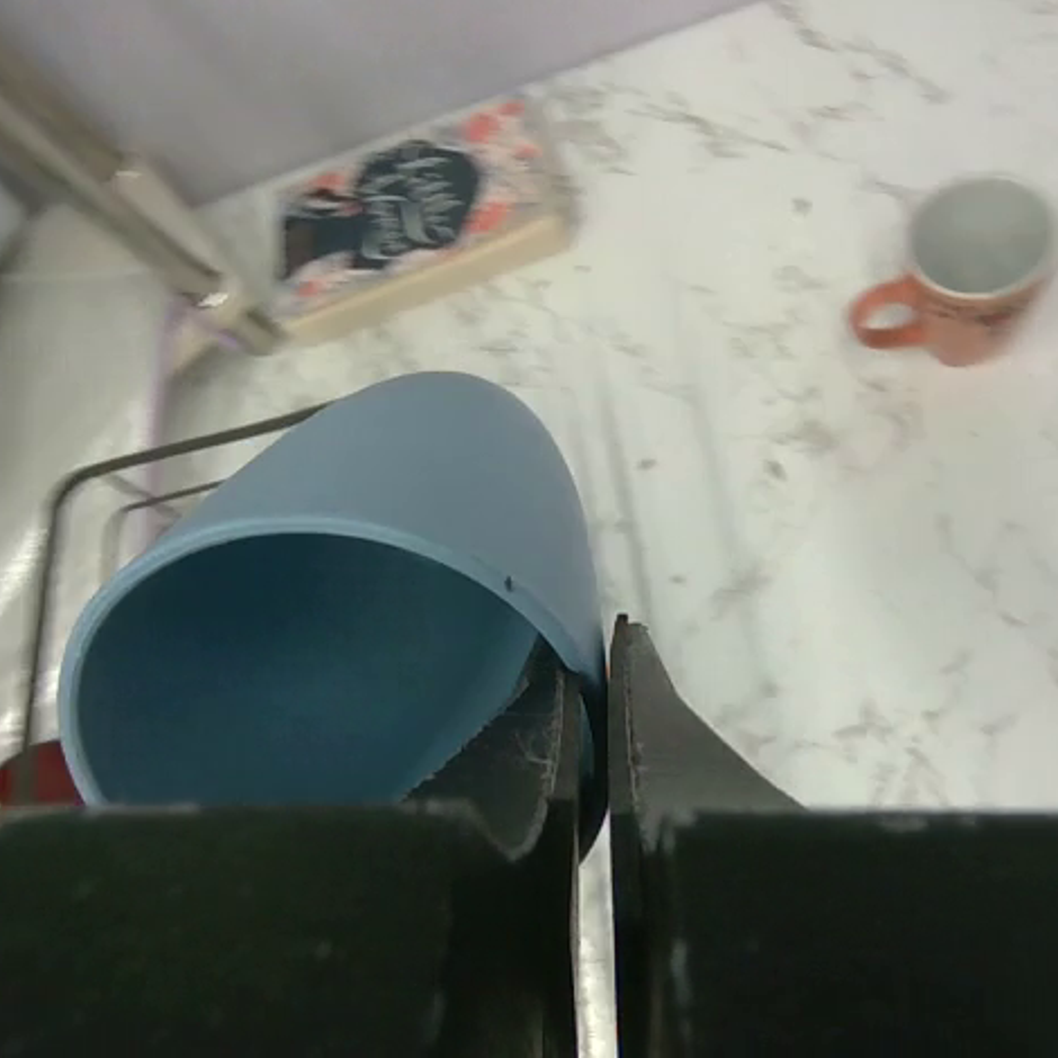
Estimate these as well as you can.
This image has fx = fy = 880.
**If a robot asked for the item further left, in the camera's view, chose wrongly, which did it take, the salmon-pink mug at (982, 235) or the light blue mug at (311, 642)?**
The salmon-pink mug.

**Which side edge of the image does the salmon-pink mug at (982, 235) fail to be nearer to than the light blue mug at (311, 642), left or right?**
Left.

